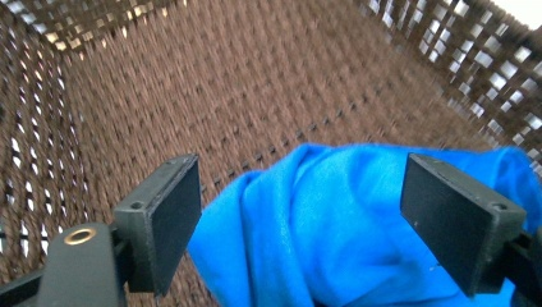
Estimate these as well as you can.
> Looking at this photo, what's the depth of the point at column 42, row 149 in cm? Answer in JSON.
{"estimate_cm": 17.8}
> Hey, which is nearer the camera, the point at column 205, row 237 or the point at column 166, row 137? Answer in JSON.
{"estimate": "point at column 205, row 237"}
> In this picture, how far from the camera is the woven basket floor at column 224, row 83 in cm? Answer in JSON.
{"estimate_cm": 21.6}
